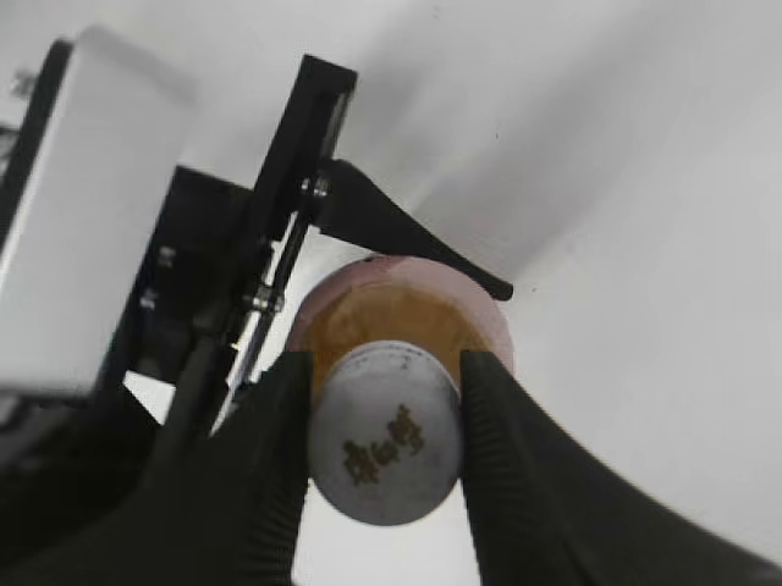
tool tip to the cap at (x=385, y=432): 0.021 m
